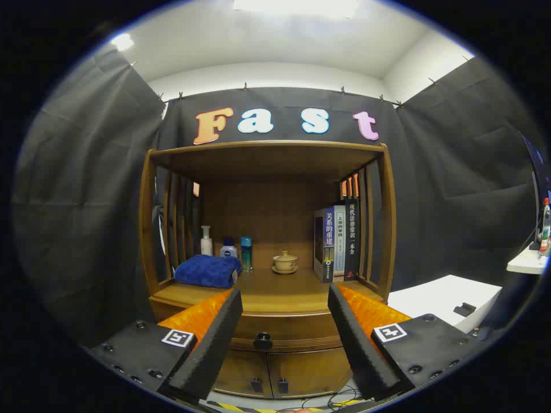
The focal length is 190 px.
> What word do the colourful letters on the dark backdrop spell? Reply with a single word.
Fast
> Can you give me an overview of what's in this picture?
A wooden cabinet with an open shelf stands in front of dark fabric curtains, with colourful letters hung above it. The shelf holds a blue towel, a few bottles, a small lidded cup and some upright books. A gripper's two black fingers, with orange parts and square black-and-white markers beside them, reach in from the bottom of the view.
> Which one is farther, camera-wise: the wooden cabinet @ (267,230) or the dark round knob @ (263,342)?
wooden cabinet
